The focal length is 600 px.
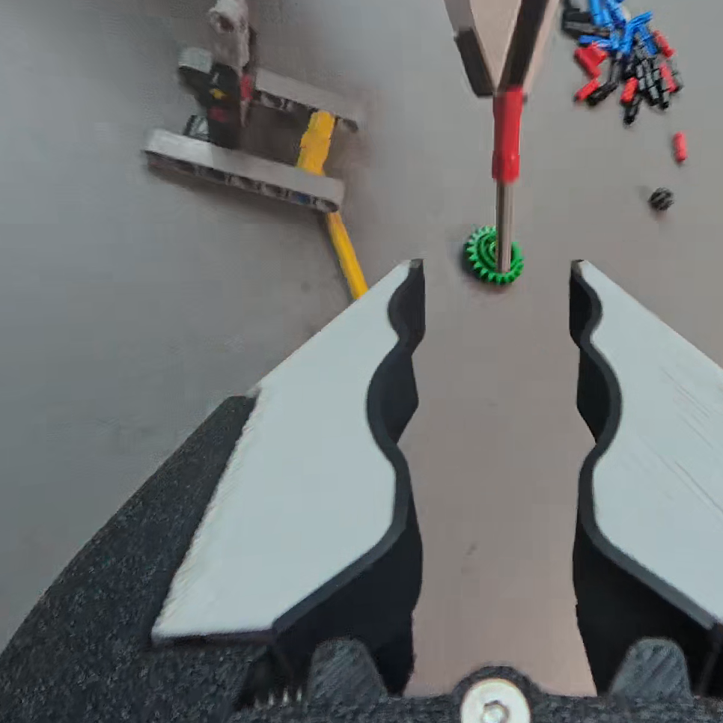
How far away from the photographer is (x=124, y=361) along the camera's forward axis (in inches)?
6.72

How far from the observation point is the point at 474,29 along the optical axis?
0.131 meters

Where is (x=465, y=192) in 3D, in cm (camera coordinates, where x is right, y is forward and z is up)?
(4.0, 21.3, 6.2)

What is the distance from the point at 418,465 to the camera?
0.178 meters

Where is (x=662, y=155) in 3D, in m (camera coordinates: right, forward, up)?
(0.139, 0.248, 0.095)

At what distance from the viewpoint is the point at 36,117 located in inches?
7.29

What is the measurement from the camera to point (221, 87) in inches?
6.49

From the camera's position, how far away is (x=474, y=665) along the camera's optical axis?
164mm

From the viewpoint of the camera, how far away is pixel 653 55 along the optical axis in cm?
26.3

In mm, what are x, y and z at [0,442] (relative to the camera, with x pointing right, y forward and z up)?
(-76, 160, -17)

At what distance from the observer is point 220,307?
0.180 m

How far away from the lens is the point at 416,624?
0.165m
